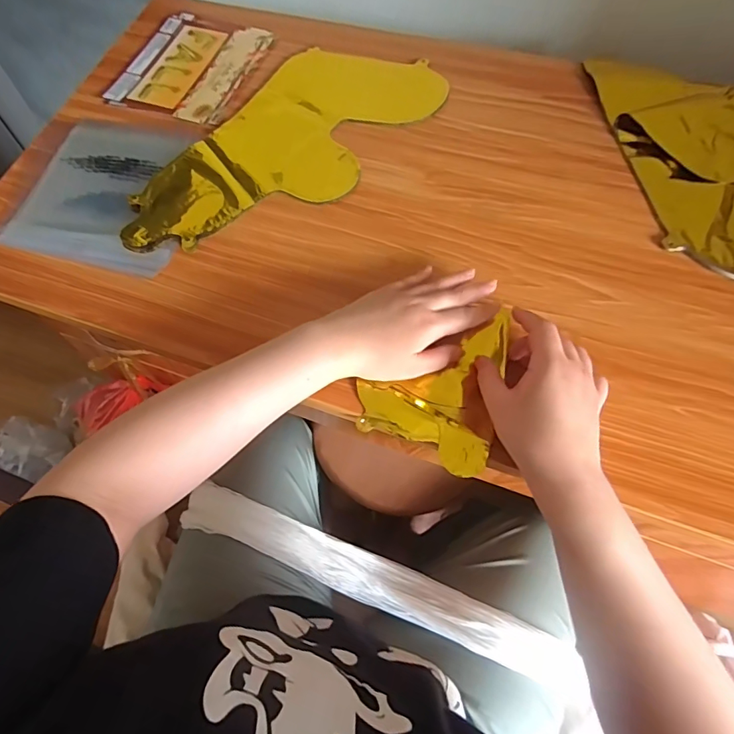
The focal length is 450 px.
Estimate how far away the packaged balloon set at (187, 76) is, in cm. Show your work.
Edges: (102, 97), (273, 36)
Actual size ≈ 25.1 cm
Apparent size = √((273 − 102)² + (97 − 36)²) = 182 px
Distance = focal length × actual size ÷ apparent size = 450 × 25.1 ÷ 182 = 62.1 cm
